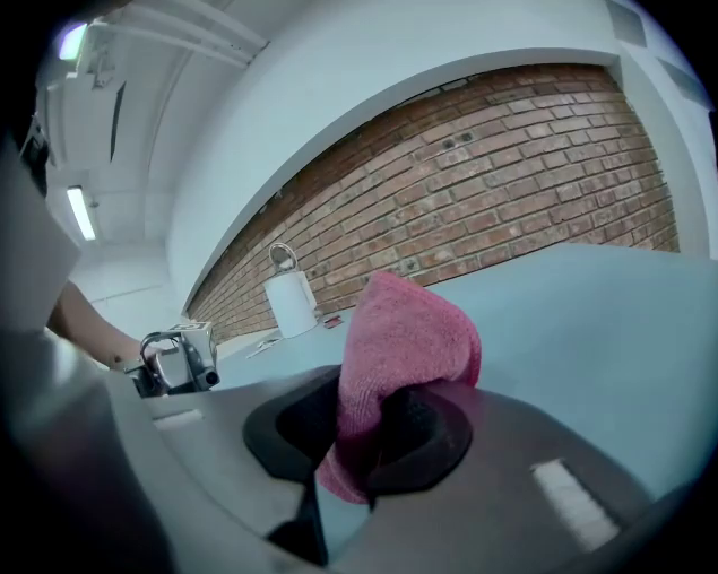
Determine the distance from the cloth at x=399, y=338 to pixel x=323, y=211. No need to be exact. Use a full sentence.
Measured in 3D, the distance from the cloth at x=399, y=338 to pixel x=323, y=211 is 71 centimetres.
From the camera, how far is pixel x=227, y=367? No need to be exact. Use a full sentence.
The image puts pixel x=227, y=367 at a depth of 43 centimetres.
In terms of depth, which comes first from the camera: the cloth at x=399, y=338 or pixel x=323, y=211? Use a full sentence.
Comparing the cloth at x=399, y=338 with pixel x=323, y=211, the nearer to the camera is the cloth at x=399, y=338.
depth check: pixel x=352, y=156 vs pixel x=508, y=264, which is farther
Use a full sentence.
In this photo, of pixel x=352, y=156 and pixel x=508, y=264, the more distant one is pixel x=352, y=156.
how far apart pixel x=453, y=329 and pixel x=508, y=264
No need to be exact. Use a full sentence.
The vector from pixel x=453, y=329 to pixel x=508, y=264 has a length of 49 centimetres.
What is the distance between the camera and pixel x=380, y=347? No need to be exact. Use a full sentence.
From the lens, pixel x=380, y=347 is about 8 centimetres away.
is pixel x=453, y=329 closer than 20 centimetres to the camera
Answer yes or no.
Yes.
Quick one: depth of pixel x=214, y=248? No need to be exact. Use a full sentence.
Pixel x=214, y=248 sits 98 centimetres from the camera.
